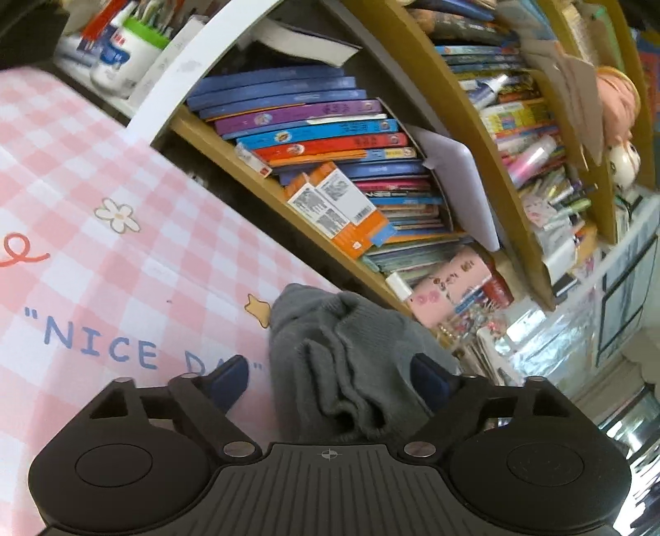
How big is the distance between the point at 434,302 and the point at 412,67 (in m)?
0.41

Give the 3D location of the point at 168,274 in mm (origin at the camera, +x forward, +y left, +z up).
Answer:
(195, 113, 7)

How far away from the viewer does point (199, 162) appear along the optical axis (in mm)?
375

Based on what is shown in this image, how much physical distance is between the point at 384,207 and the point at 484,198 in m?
0.17

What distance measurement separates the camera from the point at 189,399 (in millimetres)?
79

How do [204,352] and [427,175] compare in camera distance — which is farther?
[427,175]

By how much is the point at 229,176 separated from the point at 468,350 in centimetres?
60.5

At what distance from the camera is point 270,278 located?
315 millimetres

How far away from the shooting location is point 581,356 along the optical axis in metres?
1.83

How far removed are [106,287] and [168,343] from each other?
0.164 ft

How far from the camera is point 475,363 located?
61.5cm

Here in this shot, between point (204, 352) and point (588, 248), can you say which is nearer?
point (204, 352)

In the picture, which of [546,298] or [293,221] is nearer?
[293,221]

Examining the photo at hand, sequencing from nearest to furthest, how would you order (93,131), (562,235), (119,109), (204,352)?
(204,352)
(93,131)
(119,109)
(562,235)

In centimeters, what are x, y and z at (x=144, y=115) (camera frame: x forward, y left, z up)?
(26.0, 20.9, 19.0)

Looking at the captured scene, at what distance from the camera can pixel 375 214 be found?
44.3 cm

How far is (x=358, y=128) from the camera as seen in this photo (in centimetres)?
41.4

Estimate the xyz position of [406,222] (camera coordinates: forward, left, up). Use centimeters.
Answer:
(53.1, -13.5, 11.0)

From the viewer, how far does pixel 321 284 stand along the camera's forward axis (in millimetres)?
413

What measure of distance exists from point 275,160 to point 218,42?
0.20 metres

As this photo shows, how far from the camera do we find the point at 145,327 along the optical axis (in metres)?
0.15

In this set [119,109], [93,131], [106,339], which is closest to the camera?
[106,339]

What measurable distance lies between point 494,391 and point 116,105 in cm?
48.5
